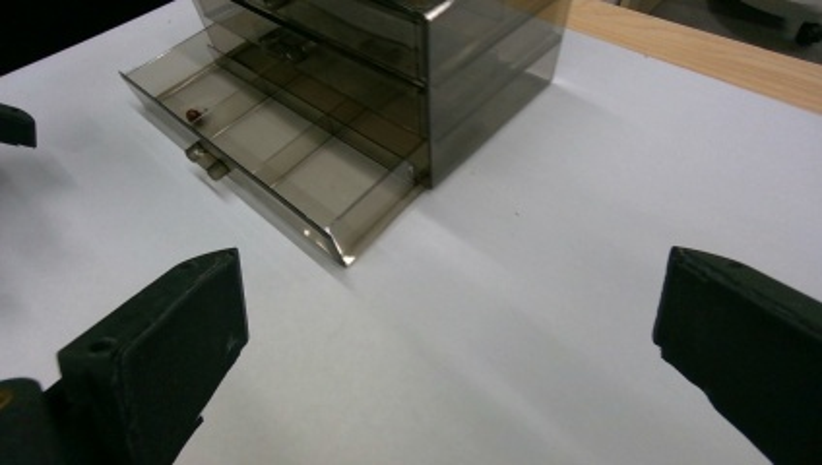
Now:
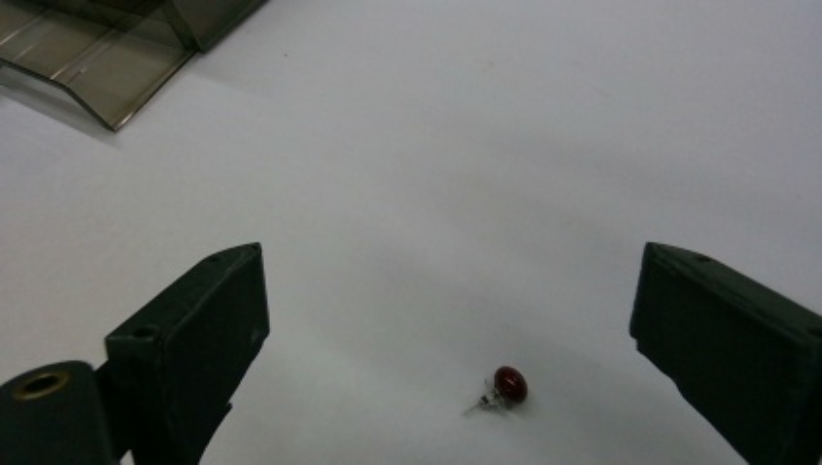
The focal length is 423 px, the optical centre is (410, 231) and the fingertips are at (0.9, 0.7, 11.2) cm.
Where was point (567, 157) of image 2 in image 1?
out of view
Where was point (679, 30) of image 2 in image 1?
out of view
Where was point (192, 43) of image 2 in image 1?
[424, 178]
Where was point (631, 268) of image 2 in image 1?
out of view
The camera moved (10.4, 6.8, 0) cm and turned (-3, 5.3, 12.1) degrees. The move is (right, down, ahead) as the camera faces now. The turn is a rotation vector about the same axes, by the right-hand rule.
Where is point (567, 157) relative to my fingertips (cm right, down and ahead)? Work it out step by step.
Match in image 1: out of view, so can't triangulate
Estimated depth ~ 17.9 cm
Right of the camera = (x - centre x) * depth / focal length = (567 - 410) * 17.9 / 423 = 6.6 cm
Down from the camera = (y - centre y) * depth / focal length = (157 - 231) * 17.9 / 423 = -3.1 cm
From the fingertips = (right, down, depth) - fingertips = (6.6, -3.1, 17.9) - (0.9, 0.7, 11.2) = (5.7, -3.8, 6.7) cm
Between the fingers? no
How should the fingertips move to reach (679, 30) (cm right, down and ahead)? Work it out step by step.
Match in image 1: out of view, so can't triangulate
Estimated depth ~ 21.5 cm
Right of the camera ~ 13.8 cm
Down from the camera ~ -10.4 cm
From the fingertips = (right, down, depth) - fingertips = (13.8, -10.4, 21.5) - (0.9, 0.7, 11.2) = (12.9, -11.1, 10.3) cm
Between the fingers? no
